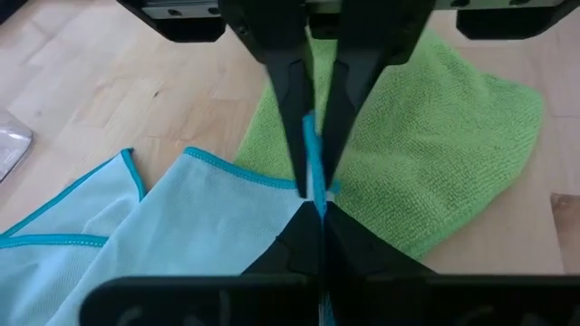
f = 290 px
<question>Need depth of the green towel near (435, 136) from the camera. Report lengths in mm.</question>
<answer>169 mm</answer>
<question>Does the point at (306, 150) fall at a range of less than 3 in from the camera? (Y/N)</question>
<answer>N</answer>
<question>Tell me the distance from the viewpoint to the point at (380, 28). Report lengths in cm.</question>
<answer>10.2 cm</answer>
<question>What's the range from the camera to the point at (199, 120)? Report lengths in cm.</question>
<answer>23.8 cm</answer>
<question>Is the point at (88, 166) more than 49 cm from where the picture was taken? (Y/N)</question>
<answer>N</answer>
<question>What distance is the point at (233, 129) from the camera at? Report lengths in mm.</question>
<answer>226 mm</answer>
